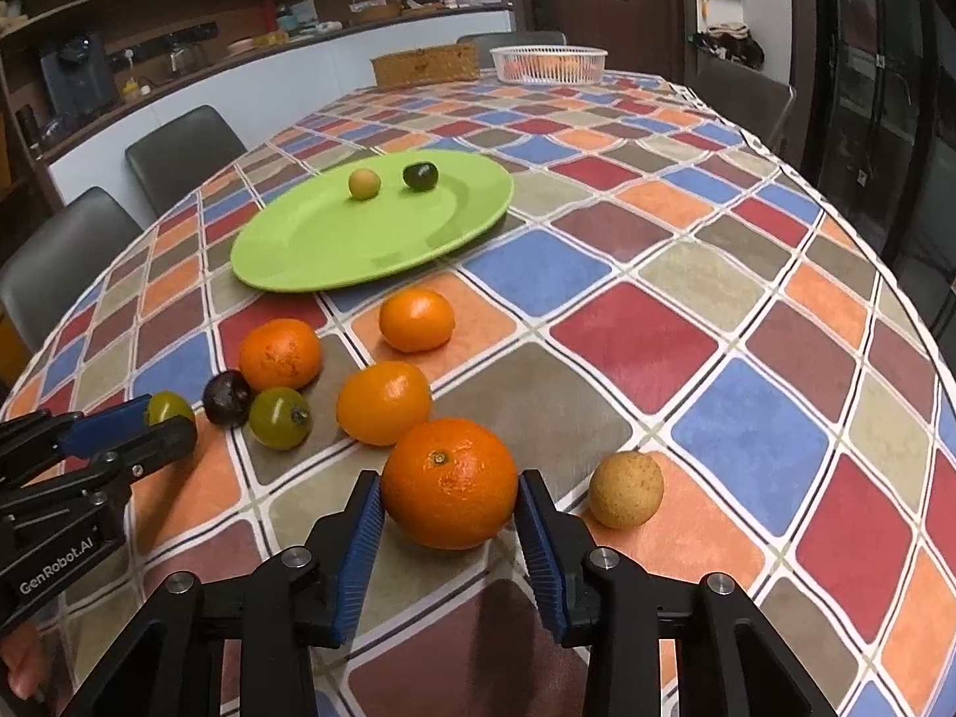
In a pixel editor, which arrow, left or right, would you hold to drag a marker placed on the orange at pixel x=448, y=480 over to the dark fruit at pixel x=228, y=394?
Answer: Left
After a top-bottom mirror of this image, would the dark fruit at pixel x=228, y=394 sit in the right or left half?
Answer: Left
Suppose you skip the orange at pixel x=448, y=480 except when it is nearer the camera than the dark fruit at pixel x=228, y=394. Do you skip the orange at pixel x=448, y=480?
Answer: No
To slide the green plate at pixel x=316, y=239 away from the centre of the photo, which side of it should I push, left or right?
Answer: Right
